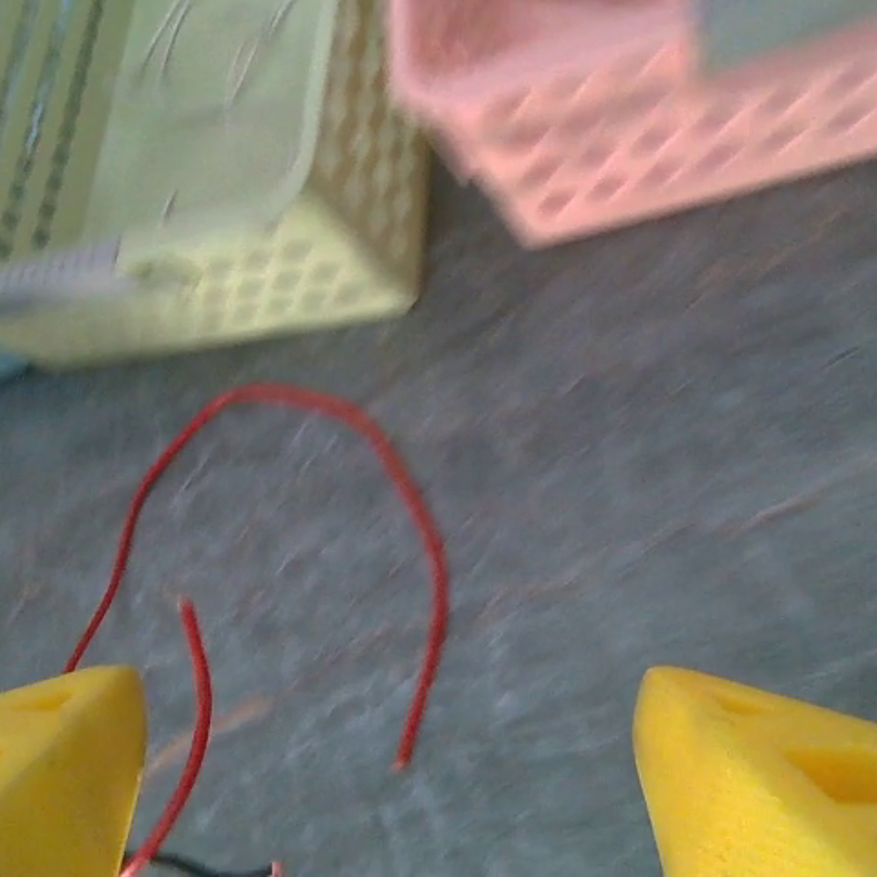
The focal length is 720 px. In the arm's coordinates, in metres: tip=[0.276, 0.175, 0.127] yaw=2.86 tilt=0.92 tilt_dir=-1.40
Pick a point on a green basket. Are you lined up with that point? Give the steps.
Green basket: pixel (253, 256)
Going straight down, the gripper lands at: (607, 694)
Offset right in the image ≈ -0.077 m
Offset up in the image ≈ 0.123 m
Image right, in the arm's axes = (cos(yaw), sin(yaw)) = (cos(2.86), sin(2.86)) = (-0.961, 0.278)
Image up, in the arm's axes = (-sin(yaw), cos(yaw)) = (-0.278, -0.961)
Move = offset right × image right + offset up × image up = -0.077 × (-0.961, 0.278) + 0.123 × (-0.278, -0.961) = (0.040, -0.140) m
Target = tip + move = (0.276, 0.175) + (0.040, -0.140) = (0.316, 0.035) m
Length of the move = √(0.040² + (-0.140)²) = 0.146 m
Lined up (within 0.02 m)? 0.146 ≥ 0.02, so no
